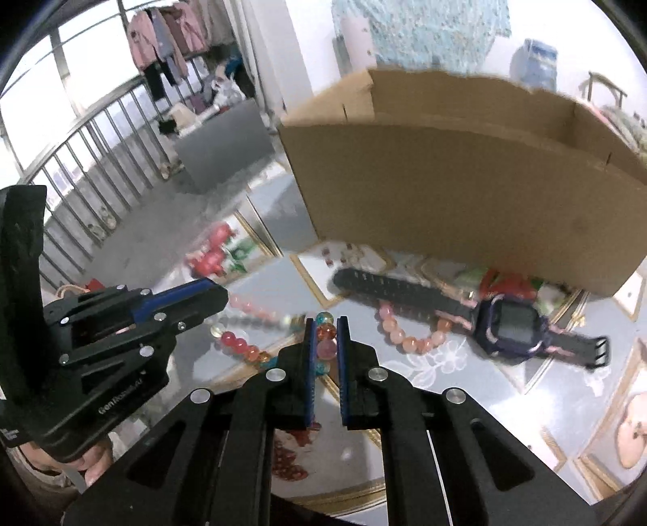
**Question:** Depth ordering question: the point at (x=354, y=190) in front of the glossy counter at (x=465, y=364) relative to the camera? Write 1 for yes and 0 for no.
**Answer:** 0

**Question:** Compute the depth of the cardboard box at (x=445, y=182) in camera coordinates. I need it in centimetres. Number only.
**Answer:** 14.4

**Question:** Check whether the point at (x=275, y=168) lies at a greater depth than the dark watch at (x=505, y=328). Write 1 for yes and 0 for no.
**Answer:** 1

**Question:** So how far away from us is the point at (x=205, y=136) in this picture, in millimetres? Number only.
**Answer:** 1136

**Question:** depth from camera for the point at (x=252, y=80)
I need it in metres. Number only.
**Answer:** 1.346

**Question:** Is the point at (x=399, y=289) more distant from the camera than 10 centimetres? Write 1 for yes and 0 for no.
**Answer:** 1

